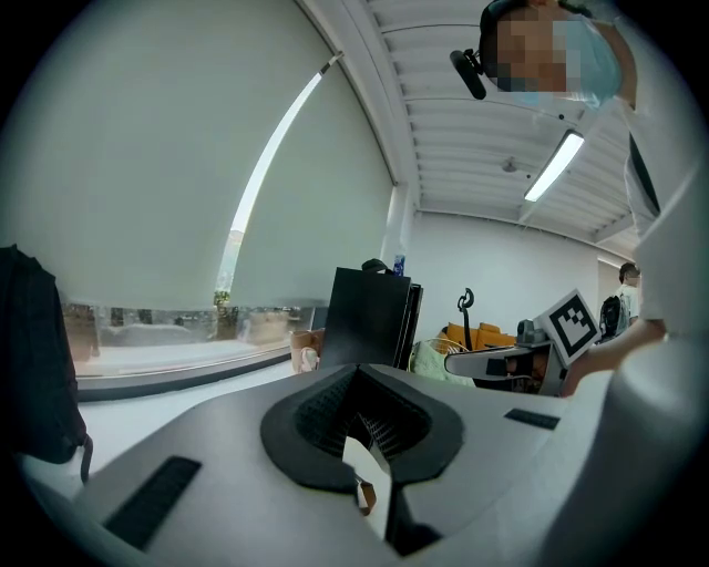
The distance between the camera and pixel (218, 336) comes out to 0.82 meters.
The real-world distance between pixel (218, 336) and pixel (406, 202) is approximately 2.51 meters.
The camera is separated from pixel (406, 202) by 2.16 meters.
In camera coordinates, pixel (366, 220) has a depth of 1.57 meters.
